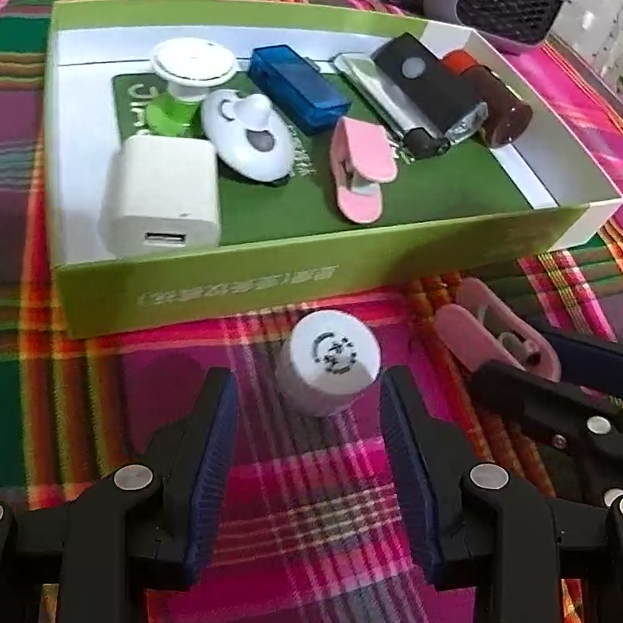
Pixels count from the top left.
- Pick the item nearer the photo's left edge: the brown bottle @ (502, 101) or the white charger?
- the white charger
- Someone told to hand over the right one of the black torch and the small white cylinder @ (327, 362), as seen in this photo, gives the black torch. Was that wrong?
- no
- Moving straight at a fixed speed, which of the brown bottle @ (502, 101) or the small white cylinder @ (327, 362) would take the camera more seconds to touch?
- the brown bottle
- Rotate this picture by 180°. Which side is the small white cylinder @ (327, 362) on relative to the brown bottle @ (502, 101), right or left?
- right
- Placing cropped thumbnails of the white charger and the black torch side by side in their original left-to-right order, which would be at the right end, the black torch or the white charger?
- the black torch
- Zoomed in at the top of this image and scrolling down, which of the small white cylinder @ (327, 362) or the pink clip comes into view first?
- the pink clip
